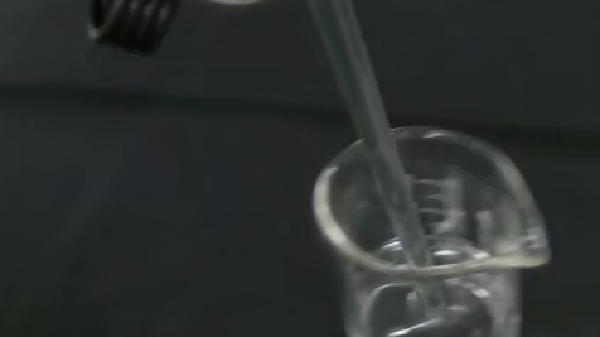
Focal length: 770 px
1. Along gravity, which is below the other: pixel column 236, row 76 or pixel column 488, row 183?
Pixel column 236, row 76
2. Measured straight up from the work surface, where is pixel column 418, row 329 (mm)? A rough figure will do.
Around 20 millimeters
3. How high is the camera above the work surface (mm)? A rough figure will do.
Around 302 millimeters
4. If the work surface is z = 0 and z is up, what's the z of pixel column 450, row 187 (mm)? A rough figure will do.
Around 70 millimeters
